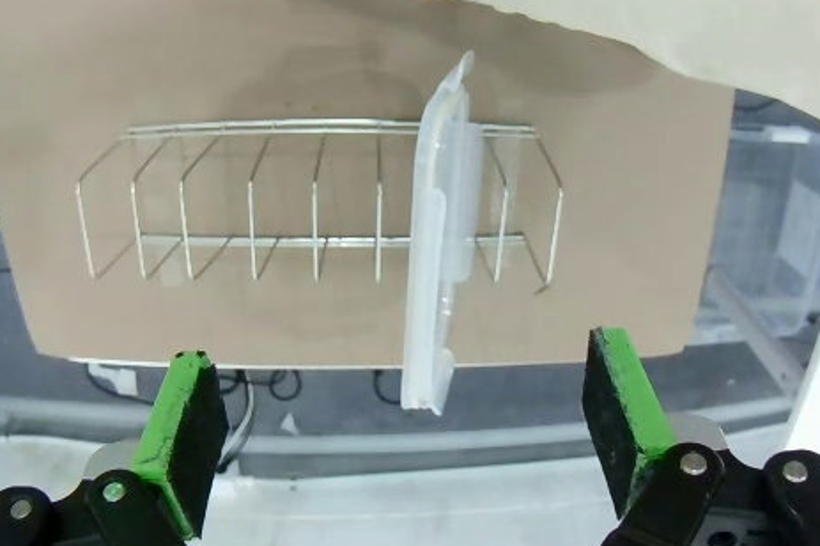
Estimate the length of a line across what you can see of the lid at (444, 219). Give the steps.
Actual size ≈ 19.2 cm
Opposite edges: (433, 410), (453, 72)
Apparent size = √((453 - 433)² + (410 - 72)²) = 339 px
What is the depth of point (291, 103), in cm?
44.3
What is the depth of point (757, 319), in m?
0.892
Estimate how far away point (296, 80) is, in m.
0.436
